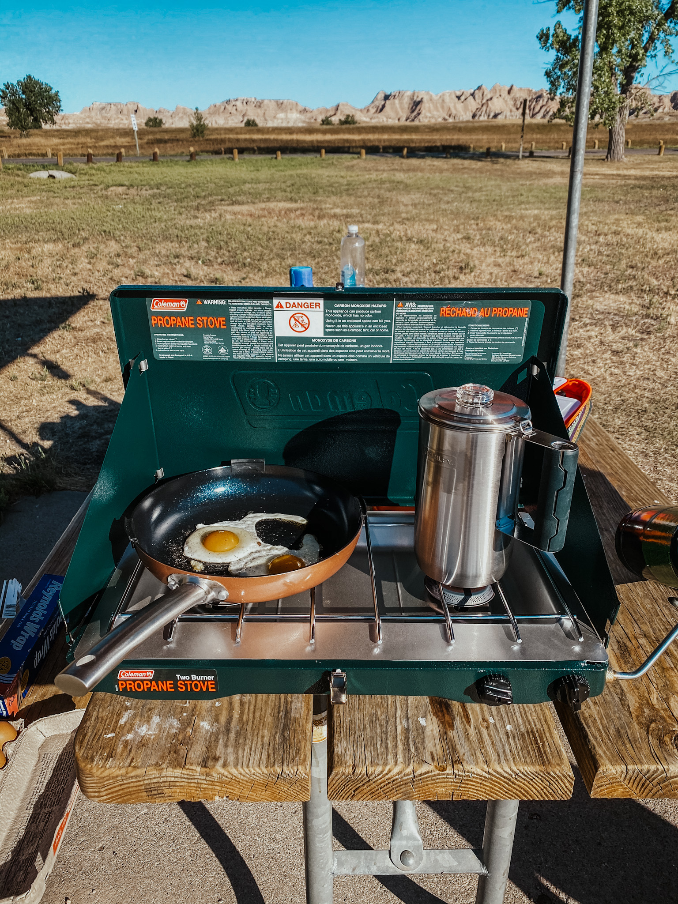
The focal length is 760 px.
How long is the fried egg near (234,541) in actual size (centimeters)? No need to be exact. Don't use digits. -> fourteen centimetres
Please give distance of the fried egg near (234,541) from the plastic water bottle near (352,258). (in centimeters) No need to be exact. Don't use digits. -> seventy centimetres
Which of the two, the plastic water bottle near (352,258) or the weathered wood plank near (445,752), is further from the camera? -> the plastic water bottle
